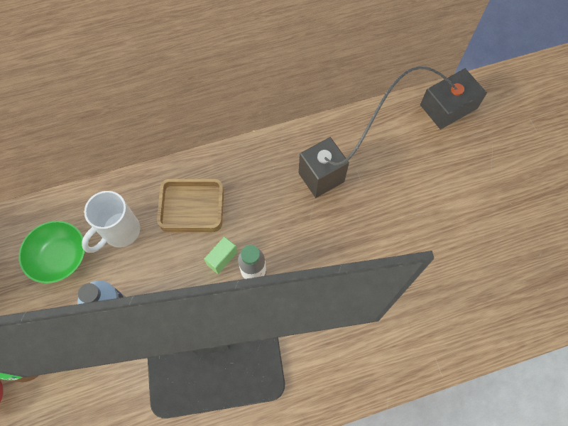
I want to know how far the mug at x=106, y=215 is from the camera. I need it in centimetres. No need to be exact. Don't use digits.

ninety-seven centimetres

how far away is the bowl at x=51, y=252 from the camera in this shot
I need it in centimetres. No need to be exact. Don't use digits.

ninety-six centimetres

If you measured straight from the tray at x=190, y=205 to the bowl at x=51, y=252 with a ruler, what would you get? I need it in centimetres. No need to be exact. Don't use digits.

twenty-six centimetres

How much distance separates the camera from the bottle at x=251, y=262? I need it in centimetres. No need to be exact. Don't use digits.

eighty-five centimetres

